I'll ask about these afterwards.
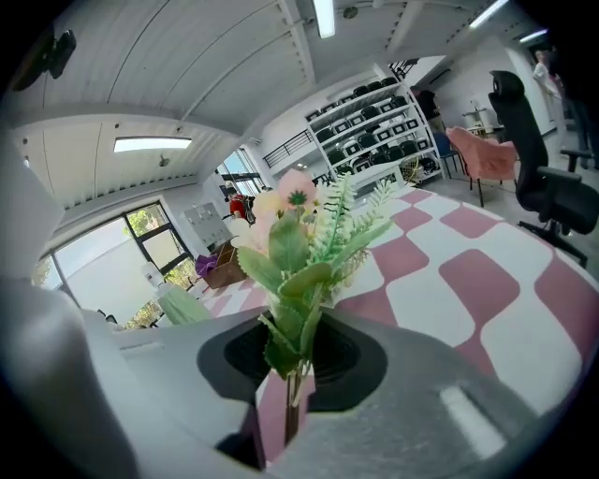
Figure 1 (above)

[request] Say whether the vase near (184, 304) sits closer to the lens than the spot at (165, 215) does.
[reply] Yes
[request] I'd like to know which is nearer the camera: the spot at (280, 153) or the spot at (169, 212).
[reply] The spot at (169, 212)
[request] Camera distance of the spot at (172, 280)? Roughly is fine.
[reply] 2.5 m
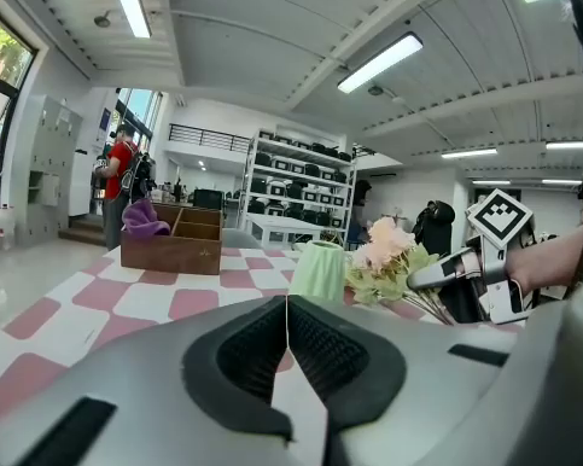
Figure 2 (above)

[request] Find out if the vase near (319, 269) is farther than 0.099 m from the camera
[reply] Yes
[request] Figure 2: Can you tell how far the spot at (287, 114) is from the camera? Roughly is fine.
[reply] 3.0 m
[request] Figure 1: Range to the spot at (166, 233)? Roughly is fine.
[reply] 2.6 m
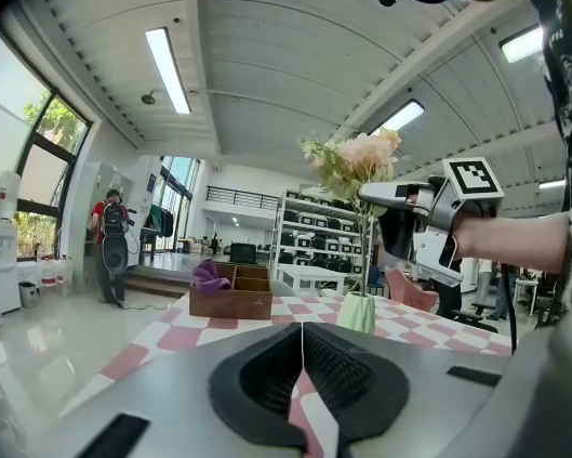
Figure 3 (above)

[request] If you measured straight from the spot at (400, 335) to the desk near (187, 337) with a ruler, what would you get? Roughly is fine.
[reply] 0.5 m
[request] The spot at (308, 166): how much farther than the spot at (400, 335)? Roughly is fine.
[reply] 3.2 m
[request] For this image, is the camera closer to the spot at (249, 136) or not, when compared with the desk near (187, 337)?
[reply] No
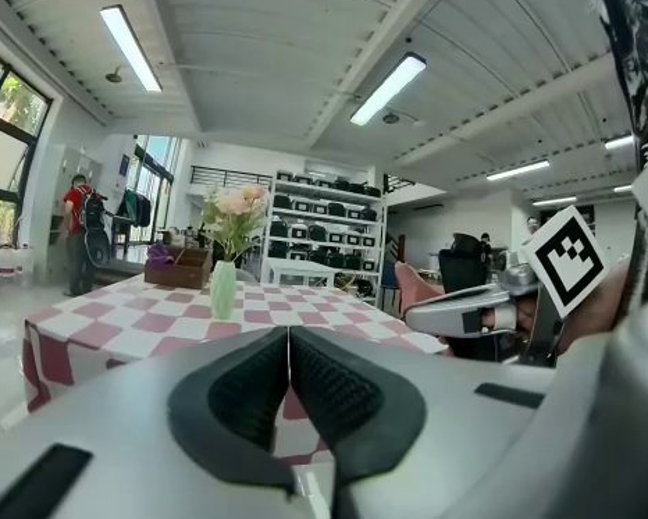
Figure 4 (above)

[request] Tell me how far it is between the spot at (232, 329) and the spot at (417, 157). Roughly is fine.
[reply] 4.2 m
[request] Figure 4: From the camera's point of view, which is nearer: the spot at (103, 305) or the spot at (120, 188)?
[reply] The spot at (103, 305)
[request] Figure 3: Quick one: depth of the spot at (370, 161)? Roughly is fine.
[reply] 0.2 m
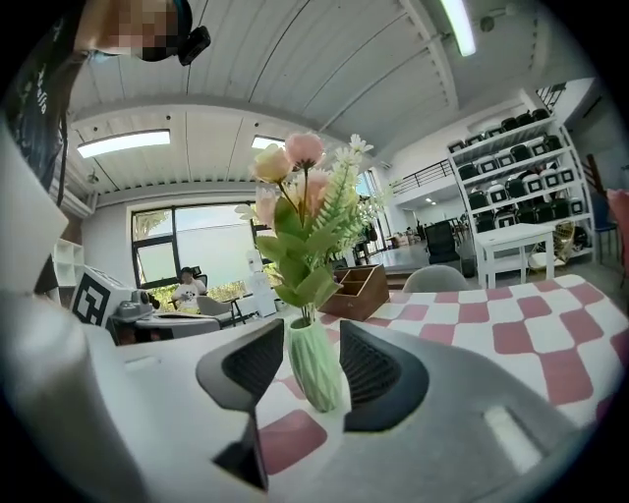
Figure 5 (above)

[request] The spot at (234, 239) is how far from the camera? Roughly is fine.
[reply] 3.1 m
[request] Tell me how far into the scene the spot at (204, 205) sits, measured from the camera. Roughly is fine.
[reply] 2.8 m
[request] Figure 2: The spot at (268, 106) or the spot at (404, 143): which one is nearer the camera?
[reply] The spot at (268, 106)
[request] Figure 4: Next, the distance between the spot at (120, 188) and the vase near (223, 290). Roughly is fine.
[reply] 5.0 m
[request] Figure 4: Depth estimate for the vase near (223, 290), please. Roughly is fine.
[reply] 0.4 m
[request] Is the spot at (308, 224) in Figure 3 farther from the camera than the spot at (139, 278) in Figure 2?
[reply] Yes
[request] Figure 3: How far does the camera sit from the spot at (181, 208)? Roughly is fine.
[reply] 5.0 m
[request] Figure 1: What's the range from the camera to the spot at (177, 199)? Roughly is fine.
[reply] 2.8 m
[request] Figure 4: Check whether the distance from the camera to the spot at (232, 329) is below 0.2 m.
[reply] No
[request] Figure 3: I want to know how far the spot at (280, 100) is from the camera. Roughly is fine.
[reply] 1.9 m
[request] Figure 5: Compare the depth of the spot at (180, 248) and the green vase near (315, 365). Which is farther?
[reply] The spot at (180, 248)
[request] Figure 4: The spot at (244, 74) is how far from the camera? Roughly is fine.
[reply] 1.7 m
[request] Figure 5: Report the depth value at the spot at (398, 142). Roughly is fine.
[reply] 2.3 m
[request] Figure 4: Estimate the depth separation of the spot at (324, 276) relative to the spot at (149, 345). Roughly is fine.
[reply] 1.7 m
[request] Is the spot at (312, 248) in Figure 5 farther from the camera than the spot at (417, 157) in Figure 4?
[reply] No
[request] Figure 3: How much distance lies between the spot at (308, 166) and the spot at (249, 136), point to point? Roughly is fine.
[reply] 1.4 m
